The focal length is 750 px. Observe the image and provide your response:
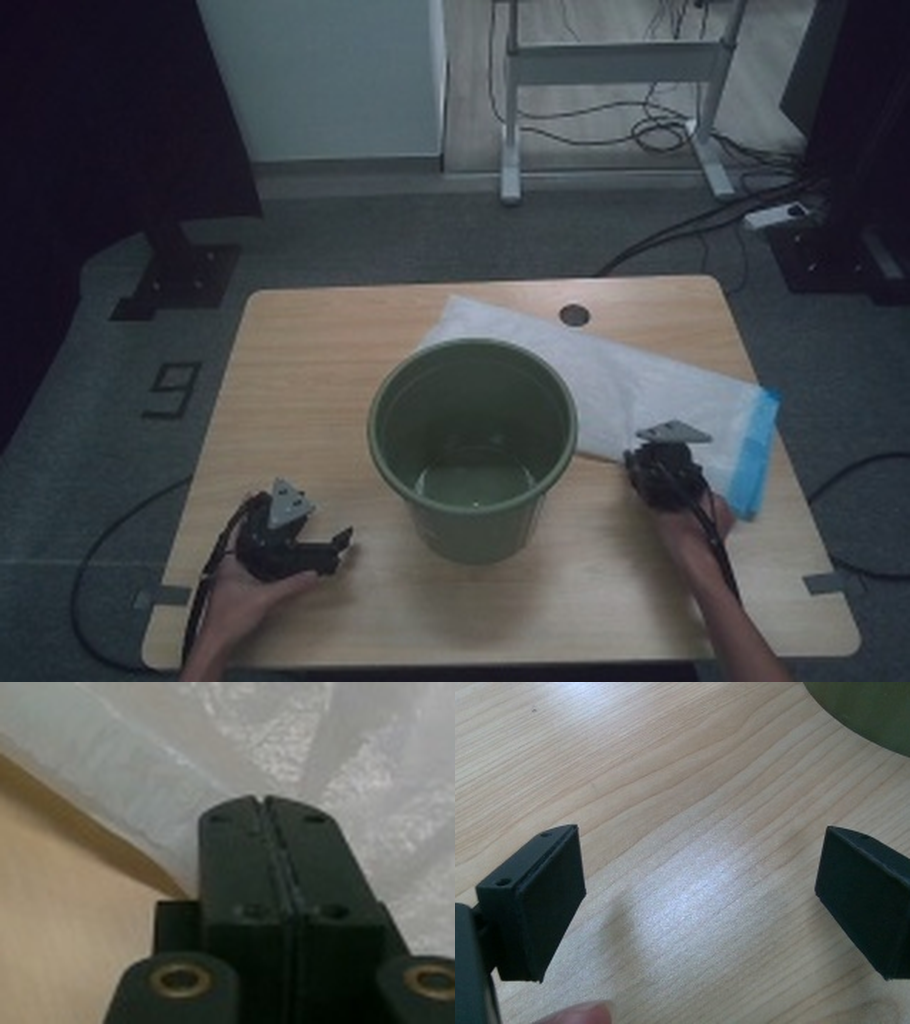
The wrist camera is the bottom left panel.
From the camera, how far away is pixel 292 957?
7.7 cm

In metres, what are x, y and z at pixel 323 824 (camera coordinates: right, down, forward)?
(0.012, -0.004, 0.095)

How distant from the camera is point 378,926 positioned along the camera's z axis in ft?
0.248

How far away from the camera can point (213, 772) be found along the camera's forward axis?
0.365ft

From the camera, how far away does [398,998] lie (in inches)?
2.75

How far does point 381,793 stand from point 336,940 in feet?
0.132

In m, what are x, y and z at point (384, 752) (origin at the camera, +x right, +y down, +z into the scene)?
(0.024, -0.016, 0.115)

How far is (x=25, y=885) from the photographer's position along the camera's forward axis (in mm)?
111

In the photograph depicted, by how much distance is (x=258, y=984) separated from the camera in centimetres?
7.7

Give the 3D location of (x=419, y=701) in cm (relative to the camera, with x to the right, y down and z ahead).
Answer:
(3.1, -2.5, 12.2)

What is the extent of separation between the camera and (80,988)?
0.105 metres

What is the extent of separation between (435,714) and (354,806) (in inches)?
0.99

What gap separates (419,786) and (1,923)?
0.212 ft

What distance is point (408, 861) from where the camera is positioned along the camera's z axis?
102mm

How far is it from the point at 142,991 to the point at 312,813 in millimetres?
38

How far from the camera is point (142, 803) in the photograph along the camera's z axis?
10.1 centimetres

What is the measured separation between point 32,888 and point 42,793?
0.054ft
